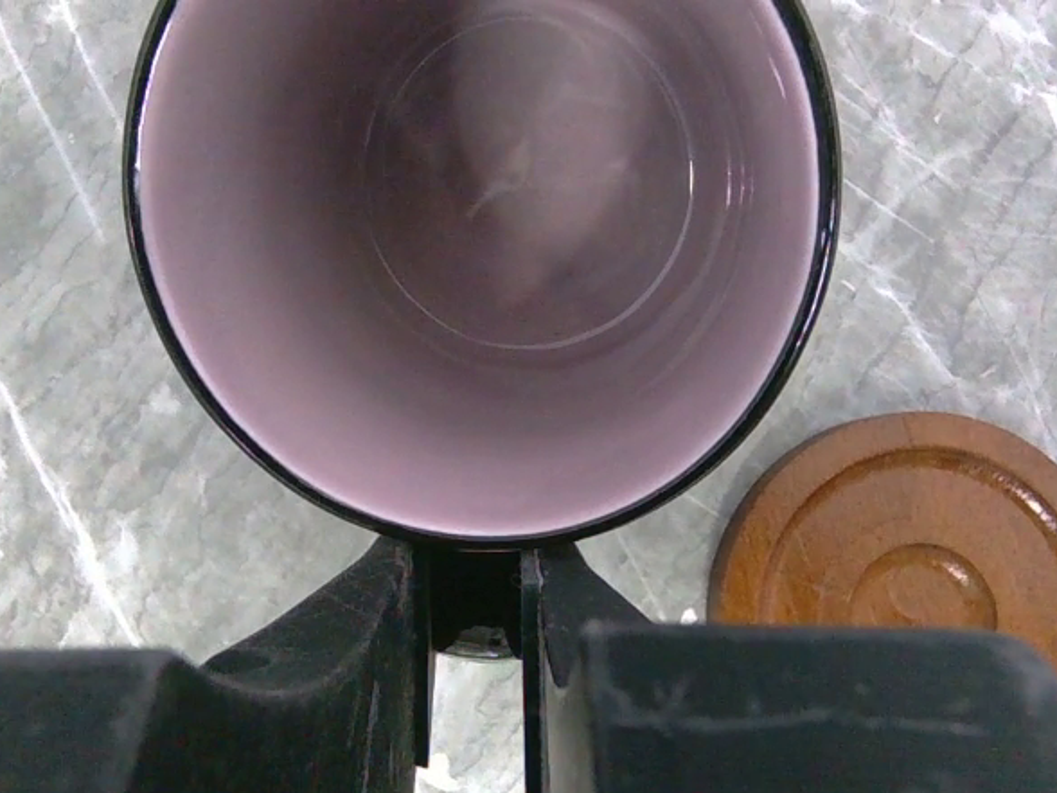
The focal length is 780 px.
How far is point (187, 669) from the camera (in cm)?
3.7
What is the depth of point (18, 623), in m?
0.200
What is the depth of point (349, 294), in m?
0.120
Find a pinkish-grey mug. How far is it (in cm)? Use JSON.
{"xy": [480, 252], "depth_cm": 12.9}
